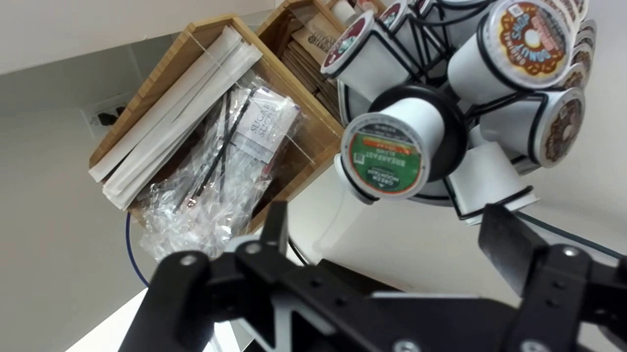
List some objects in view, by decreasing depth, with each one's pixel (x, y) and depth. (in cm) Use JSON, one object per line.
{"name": "white electrical outlet", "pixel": [90, 113], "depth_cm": 74.0}
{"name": "brown sugar packet", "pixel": [318, 35], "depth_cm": 42.5}
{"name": "wooden organizer box", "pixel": [318, 138], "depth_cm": 34.1}
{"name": "coffee pod", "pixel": [590, 25], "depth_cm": 33.8}
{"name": "coffee pod", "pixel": [588, 36], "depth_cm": 31.4}
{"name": "coffee pod", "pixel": [583, 54], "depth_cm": 27.6}
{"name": "coffee pod", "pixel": [352, 104], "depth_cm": 26.7}
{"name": "coffee pod", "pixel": [577, 76], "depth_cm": 24.6}
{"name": "coffee pod", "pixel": [364, 58], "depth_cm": 22.8}
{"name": "coffee pod", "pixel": [485, 175], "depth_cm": 22.5}
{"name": "coffee pod", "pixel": [543, 127], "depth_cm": 20.8}
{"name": "coffee pod", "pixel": [388, 153], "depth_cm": 18.9}
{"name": "coffee pod", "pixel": [520, 45], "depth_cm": 17.8}

